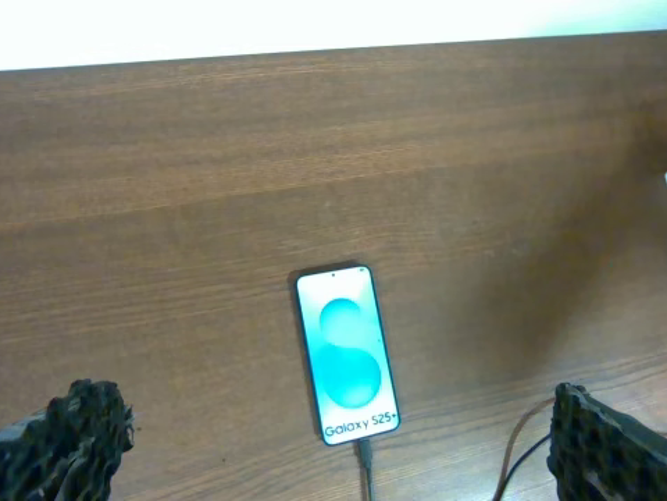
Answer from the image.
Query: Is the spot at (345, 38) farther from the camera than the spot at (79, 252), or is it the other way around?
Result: The spot at (345, 38)
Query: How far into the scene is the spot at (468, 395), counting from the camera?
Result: Roughly 0.448 m
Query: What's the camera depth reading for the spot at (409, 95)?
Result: Roughly 0.499 m
